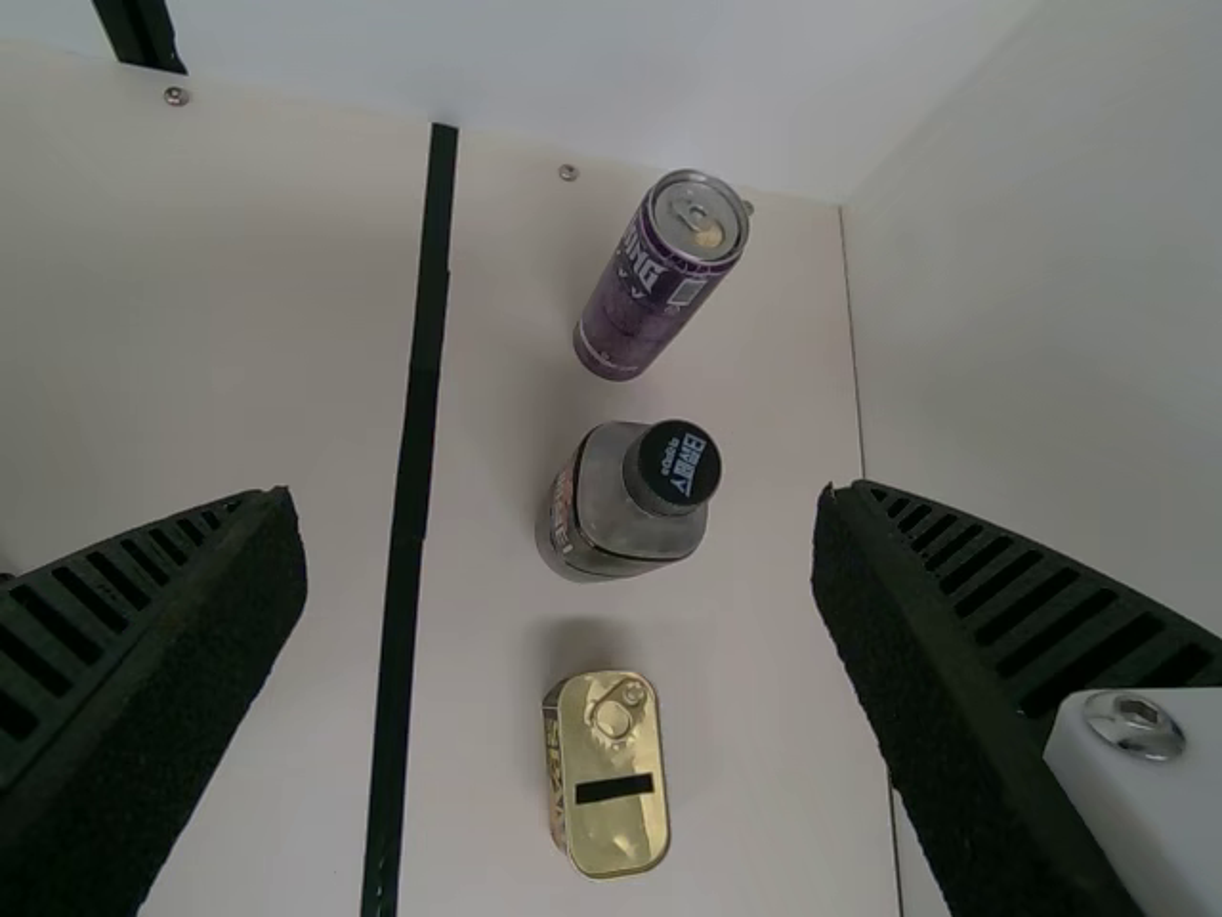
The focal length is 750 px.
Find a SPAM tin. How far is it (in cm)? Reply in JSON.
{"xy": [613, 776], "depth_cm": 38.7}
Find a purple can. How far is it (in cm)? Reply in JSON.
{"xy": [659, 276], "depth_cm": 38.2}
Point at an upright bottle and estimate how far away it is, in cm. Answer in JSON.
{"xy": [621, 509], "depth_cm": 33.8}
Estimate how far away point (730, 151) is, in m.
0.550
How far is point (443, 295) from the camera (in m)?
0.487
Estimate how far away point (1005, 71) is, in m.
0.446
